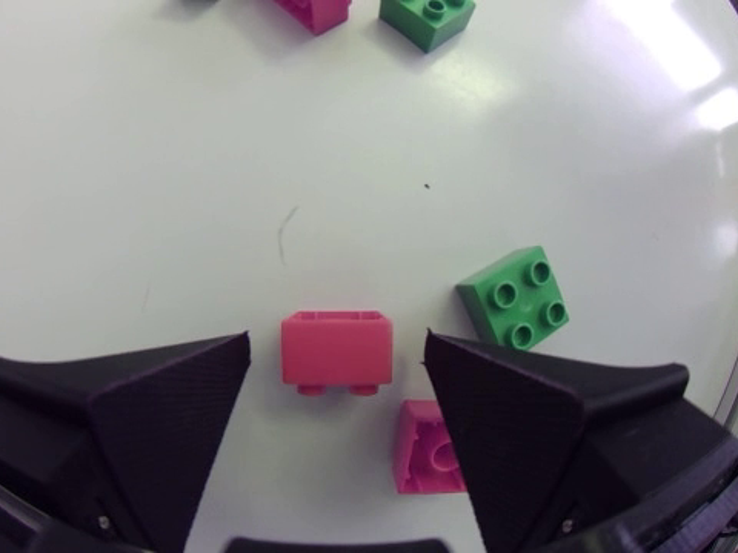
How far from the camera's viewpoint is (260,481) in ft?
0.40

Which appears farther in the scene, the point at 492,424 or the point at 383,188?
the point at 383,188

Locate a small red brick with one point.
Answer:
(339,341)

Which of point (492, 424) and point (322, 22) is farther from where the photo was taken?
point (322, 22)

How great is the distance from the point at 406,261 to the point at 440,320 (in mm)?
26

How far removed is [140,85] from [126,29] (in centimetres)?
5.0

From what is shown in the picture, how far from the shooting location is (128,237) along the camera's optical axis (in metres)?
0.12

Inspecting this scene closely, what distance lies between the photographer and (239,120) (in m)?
0.12

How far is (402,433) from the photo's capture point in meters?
0.12

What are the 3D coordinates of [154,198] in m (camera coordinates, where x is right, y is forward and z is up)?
(-0.088, 0.122, 0.031)

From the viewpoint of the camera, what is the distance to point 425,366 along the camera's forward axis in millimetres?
119

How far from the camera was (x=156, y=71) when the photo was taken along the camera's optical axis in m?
0.12

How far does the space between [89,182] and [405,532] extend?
216 millimetres

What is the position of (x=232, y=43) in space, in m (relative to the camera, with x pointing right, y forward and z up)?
(-0.061, 0.126, 0.107)

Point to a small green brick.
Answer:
(517, 300)

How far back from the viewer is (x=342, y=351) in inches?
4.07

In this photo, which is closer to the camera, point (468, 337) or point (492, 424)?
point (492, 424)

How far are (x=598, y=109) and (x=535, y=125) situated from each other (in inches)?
1.97

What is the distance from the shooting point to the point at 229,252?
12.4 centimetres
